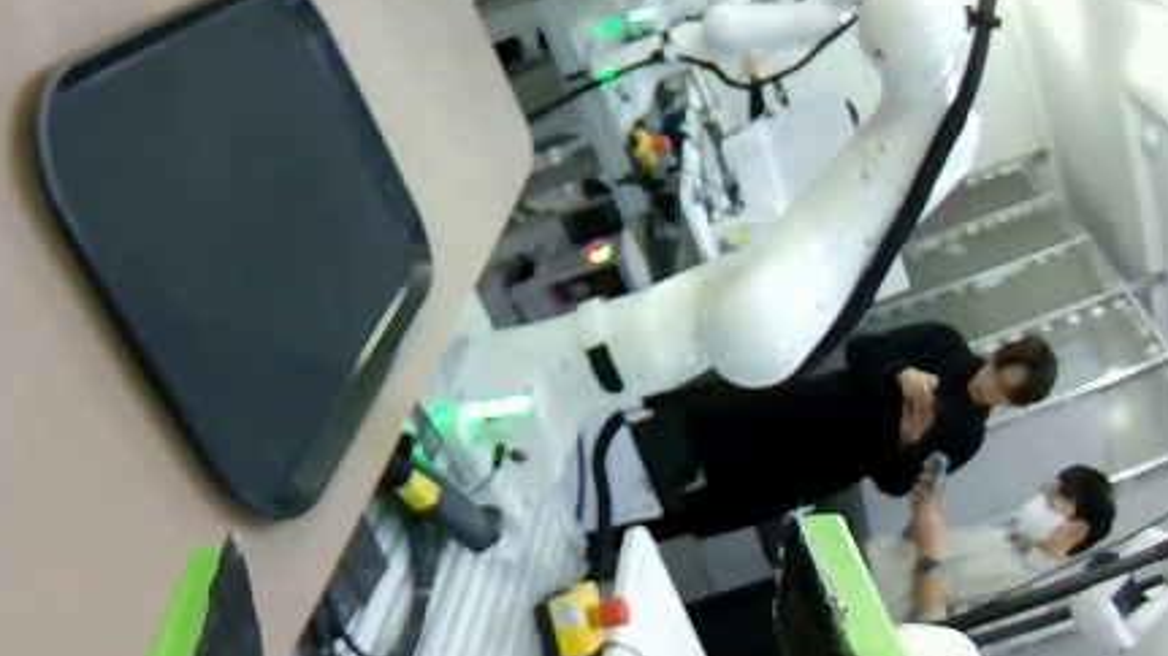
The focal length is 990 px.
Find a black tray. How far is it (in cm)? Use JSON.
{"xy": [226, 193], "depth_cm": 56.0}
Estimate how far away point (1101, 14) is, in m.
3.452
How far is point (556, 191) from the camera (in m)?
2.731
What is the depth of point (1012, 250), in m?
4.546
